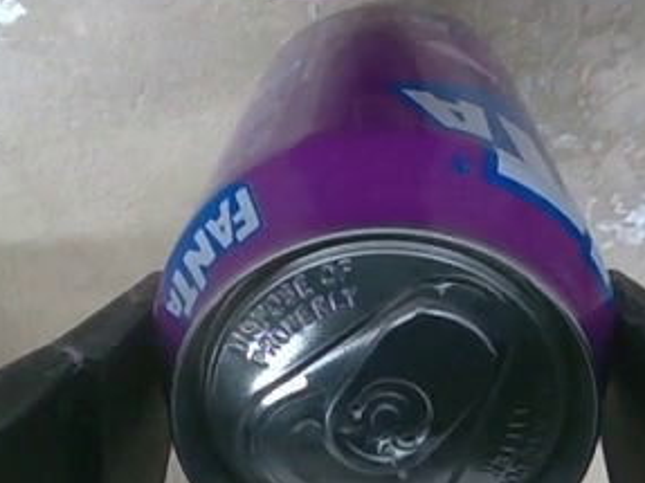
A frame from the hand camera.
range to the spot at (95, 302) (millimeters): 239
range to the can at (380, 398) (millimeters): 106
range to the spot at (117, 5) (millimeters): 212
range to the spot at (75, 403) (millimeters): 101
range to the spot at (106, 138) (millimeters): 223
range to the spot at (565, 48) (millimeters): 207
